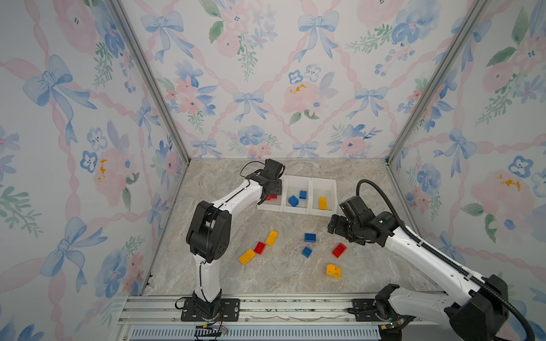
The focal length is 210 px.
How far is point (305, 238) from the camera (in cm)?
91.3
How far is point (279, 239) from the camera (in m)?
0.926
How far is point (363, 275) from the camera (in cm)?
83.6
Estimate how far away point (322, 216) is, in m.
0.995
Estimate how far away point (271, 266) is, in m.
0.856
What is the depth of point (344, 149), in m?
1.216
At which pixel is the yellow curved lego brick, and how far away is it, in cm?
(323, 202), 102.7 cm
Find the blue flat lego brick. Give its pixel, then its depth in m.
(309, 237), 0.914 m
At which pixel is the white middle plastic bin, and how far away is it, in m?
(297, 189), 1.088 m
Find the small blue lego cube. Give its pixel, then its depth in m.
(307, 252), 0.873 m
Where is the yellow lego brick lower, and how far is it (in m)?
(244, 259), 0.856 m
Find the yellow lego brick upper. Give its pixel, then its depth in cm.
(272, 238), 91.1 cm
